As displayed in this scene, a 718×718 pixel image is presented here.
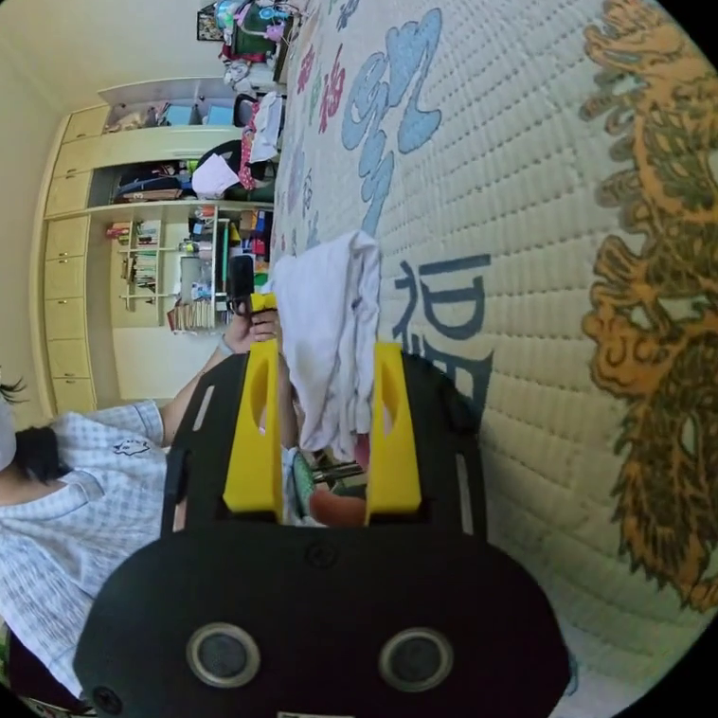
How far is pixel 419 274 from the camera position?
119mm

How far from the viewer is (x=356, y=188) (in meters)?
0.17

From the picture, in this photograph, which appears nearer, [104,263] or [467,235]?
[467,235]

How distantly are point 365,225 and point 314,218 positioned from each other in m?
0.16

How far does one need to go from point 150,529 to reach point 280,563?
0.34 m

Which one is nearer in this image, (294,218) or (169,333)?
(294,218)

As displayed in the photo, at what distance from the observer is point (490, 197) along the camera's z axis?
7.5 cm

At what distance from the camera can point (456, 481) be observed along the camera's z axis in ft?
0.22

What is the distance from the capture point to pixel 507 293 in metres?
0.08

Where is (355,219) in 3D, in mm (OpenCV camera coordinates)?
(-1, -103, 181)

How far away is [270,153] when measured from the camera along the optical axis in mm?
1028

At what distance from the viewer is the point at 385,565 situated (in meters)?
0.04

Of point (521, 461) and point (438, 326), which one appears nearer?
point (521, 461)

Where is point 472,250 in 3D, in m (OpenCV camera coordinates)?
(0.041, -0.038, 0.087)

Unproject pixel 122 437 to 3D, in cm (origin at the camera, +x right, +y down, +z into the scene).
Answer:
(-37.1, 13.0, 30.8)

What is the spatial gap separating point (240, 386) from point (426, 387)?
0.215 ft

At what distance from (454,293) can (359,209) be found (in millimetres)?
116

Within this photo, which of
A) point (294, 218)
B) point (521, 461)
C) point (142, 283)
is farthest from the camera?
point (142, 283)

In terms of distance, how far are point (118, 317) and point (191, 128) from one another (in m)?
2.02

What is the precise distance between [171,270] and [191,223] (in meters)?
0.52

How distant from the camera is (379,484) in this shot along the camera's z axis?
0.215 ft

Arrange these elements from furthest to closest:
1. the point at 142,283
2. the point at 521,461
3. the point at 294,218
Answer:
the point at 142,283 > the point at 294,218 > the point at 521,461

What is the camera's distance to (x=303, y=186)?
0.34 metres
